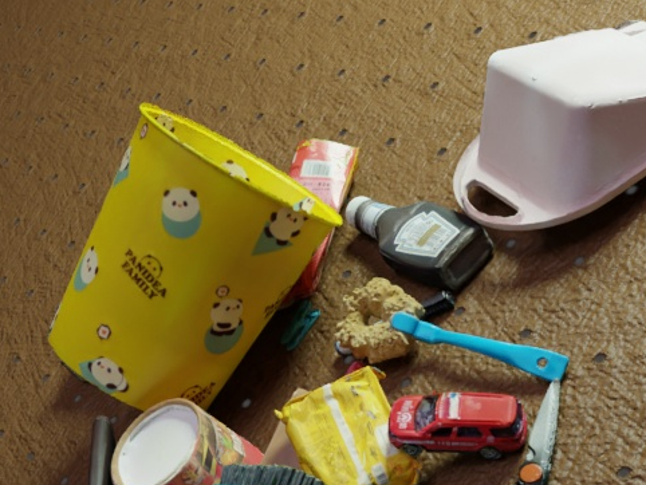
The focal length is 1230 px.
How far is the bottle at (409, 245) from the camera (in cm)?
126.7
